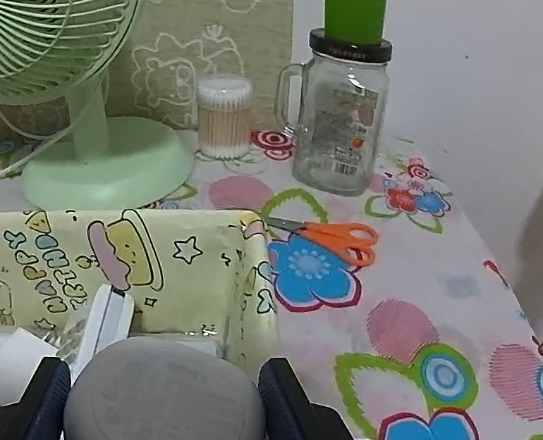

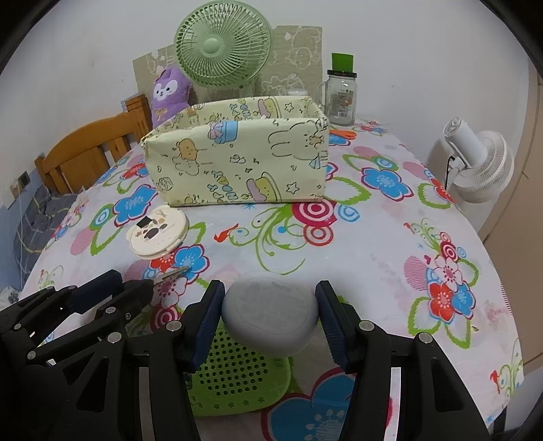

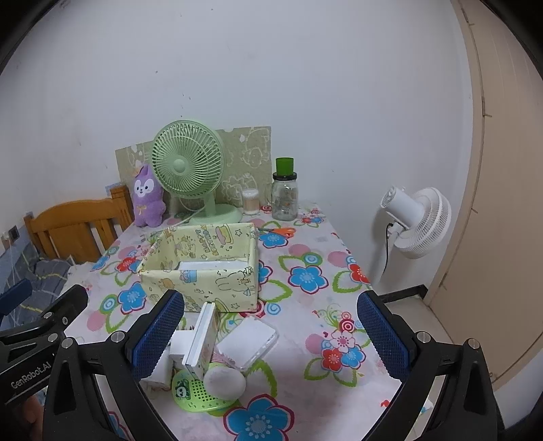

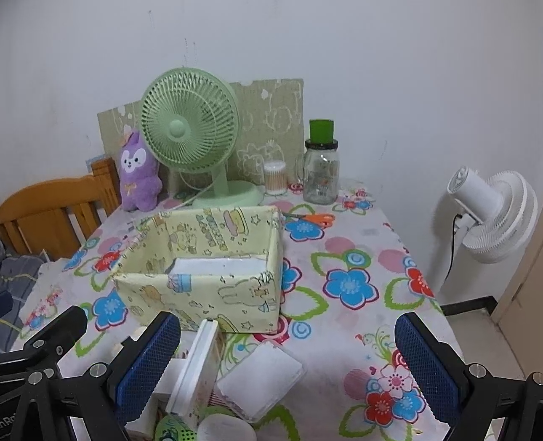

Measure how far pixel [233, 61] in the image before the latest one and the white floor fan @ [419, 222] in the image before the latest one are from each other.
84.1 cm.

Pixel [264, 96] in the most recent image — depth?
60.1 cm.

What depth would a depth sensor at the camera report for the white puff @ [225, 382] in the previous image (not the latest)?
20.7 cm.

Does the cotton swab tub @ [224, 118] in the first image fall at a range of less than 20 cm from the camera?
No.

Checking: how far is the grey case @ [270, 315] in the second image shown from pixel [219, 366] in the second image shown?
6.2 cm.

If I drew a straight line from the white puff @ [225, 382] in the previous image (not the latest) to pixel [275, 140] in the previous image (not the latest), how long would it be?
67.4 cm.

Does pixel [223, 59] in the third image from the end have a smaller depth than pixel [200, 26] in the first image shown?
Yes.

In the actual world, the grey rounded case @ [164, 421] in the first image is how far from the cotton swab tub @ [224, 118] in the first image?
35.8 cm.

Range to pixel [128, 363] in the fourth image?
6.7 cm.

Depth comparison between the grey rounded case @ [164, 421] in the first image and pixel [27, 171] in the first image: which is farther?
Pixel [27, 171] in the first image.

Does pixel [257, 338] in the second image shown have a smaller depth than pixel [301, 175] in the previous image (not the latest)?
Yes.

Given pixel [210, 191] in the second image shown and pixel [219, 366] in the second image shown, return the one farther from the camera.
Pixel [210, 191] in the second image shown.

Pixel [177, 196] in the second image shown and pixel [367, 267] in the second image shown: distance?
21.8 cm.

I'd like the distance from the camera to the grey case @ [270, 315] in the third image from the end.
9.6 cm.

